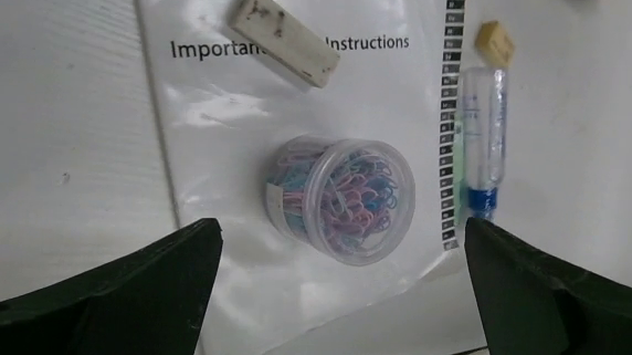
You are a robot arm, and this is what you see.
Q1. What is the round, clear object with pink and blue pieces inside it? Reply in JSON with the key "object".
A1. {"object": "clear plastic container of paper clips"}

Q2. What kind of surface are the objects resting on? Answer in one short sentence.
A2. They are resting on a white printed sheet or booklet and the pale surface around it.

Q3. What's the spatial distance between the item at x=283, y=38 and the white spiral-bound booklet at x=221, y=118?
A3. 5.0 centimeters.

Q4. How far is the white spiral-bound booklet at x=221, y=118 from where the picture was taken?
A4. 20.9 centimeters.

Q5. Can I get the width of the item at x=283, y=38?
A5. 2.2 centimeters.

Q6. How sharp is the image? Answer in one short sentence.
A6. The image is somewhat soft and slightly blurry, though the larger printed words are still readable.

